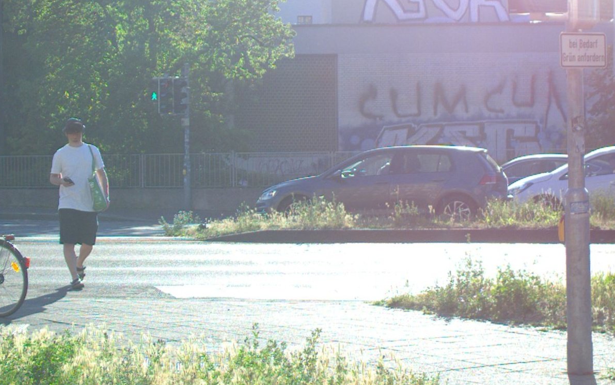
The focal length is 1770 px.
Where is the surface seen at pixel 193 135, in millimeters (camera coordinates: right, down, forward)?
(-2786, -1387, 43189)

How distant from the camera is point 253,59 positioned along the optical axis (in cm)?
5065

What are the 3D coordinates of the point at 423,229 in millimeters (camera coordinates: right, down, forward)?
(1657, 522, 25283)

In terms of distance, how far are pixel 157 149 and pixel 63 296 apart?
85.6ft

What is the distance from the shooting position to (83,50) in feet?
142

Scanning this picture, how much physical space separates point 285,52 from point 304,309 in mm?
29736

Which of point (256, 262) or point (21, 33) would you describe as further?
point (21, 33)

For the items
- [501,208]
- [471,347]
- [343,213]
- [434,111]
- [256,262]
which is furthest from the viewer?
[434,111]

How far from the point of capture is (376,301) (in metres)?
17.7

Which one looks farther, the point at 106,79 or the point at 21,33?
the point at 21,33

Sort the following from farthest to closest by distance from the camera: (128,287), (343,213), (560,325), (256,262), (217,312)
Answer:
1. (343,213)
2. (256,262)
3. (128,287)
4. (217,312)
5. (560,325)

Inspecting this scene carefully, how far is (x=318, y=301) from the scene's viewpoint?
17.7 metres

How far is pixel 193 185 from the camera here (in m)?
43.3

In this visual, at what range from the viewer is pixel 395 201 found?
28.7 metres

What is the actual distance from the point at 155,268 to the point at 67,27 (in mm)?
25878

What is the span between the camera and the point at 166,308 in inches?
663

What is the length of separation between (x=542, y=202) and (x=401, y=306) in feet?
33.5

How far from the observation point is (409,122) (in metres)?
52.5

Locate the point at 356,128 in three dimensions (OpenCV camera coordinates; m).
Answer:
(1.46, -1.88, 52.41)

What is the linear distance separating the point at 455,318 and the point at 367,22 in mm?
37091

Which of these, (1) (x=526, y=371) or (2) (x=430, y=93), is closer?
(1) (x=526, y=371)

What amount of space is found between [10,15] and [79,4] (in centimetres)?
430

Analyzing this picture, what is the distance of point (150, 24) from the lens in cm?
4381
